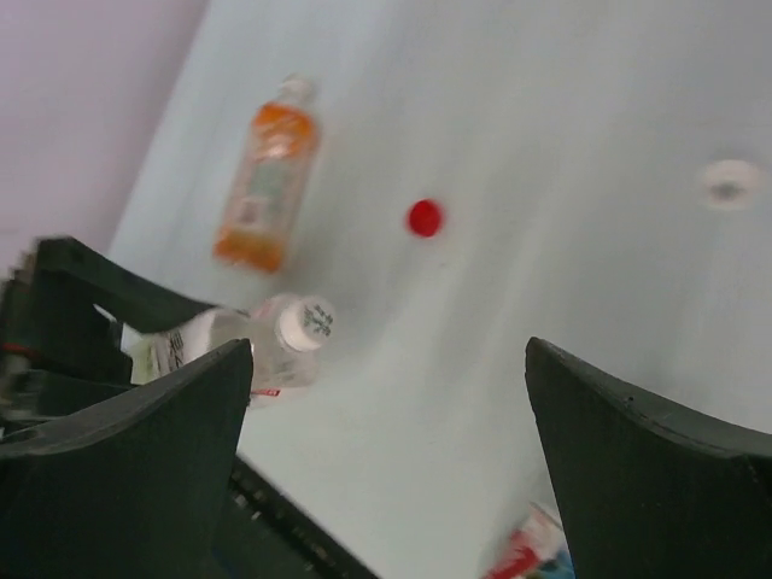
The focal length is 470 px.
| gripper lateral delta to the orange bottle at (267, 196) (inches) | 5.0 to the left |
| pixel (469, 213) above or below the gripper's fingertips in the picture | above |
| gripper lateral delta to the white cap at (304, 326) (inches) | 2.0 to the left |
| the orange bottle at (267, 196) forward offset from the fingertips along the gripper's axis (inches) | 11.8 |
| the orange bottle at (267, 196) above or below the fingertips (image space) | above |
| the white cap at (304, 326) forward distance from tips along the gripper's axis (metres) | 0.079 |
